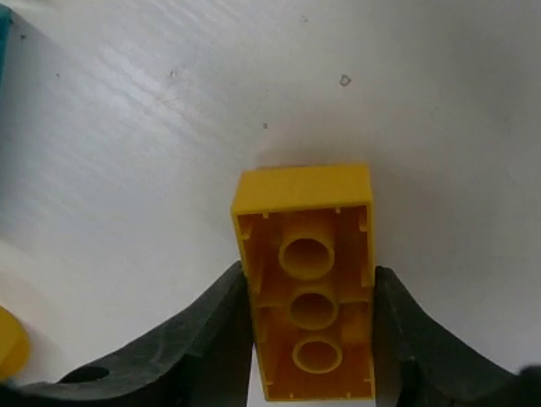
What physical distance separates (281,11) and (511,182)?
0.07m

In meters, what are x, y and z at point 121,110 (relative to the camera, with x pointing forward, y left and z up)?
(0.136, 0.036, 0.023)

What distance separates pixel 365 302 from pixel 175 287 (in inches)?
2.36

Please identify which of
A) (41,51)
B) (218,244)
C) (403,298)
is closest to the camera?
(403,298)

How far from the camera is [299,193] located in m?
0.12

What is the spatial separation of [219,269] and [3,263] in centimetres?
6.4

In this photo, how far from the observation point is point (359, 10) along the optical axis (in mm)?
116

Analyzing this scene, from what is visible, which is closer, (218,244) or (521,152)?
(521,152)

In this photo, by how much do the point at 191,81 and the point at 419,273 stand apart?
8.1 cm

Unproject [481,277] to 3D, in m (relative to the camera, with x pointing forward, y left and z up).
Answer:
(0.149, -0.061, -0.021)

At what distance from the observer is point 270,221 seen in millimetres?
128

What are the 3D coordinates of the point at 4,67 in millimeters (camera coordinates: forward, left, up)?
(134, 62, 32)

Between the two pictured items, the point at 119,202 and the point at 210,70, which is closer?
the point at 210,70

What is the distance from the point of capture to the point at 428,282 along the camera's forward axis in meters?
0.15

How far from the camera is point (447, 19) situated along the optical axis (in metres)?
0.12

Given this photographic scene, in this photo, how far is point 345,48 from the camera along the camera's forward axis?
0.12m

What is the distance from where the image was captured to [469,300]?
0.15 metres

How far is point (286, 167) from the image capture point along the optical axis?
138 millimetres

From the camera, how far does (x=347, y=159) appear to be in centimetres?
13.5

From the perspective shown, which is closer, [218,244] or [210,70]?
[210,70]

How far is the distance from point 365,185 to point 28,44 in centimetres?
8.4

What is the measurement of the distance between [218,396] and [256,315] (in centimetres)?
3.8

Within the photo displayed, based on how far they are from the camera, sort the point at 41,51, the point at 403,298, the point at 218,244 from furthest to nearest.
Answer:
the point at 218,244, the point at 41,51, the point at 403,298
